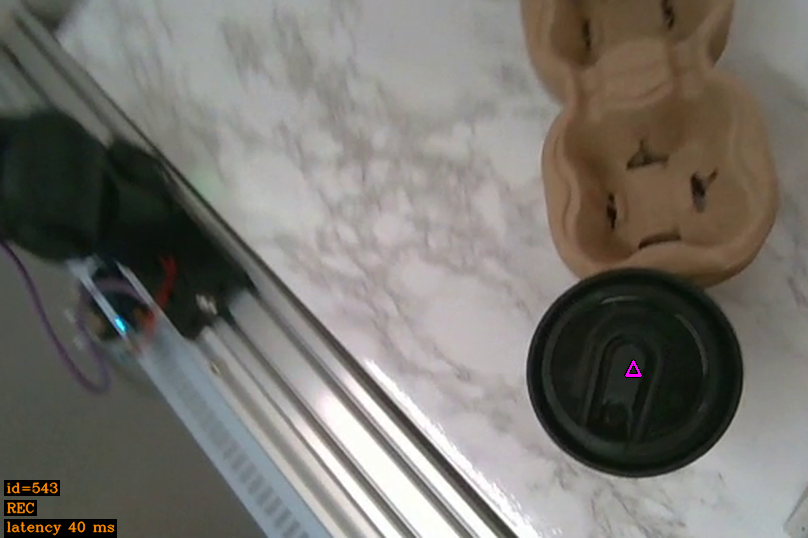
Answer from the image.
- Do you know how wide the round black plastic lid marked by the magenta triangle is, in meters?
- 0.087 m.
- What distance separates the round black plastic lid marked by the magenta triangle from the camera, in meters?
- 0.251 m.
